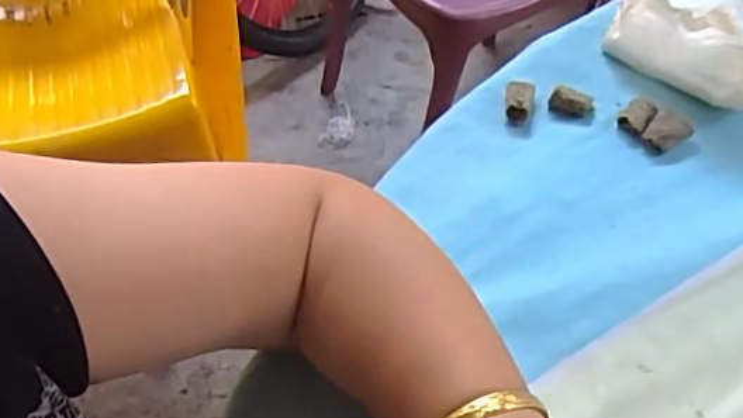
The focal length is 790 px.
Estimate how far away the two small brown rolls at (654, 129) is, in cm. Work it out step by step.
Opposite edges: (625, 105), (680, 143)
Actual size: about 3.9 cm
Size in the image = sqrt((680 - 625)^2 + (143 - 105)^2) = 67 px
Distance from the camera = focal length * actual size / size in the image = 790 * 3.9 / 67 = 46.0 cm
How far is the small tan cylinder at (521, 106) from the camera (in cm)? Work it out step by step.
Opposite edges: (519, 80), (517, 126)
Actual size: about 2.7 cm
Size in the image = sqrt((519 - 517)^2 + (126 - 80)^2) = 46 px
Distance from the camera = focal length * actual size / size in the image = 790 * 2.7 / 46 = 46.4 cm
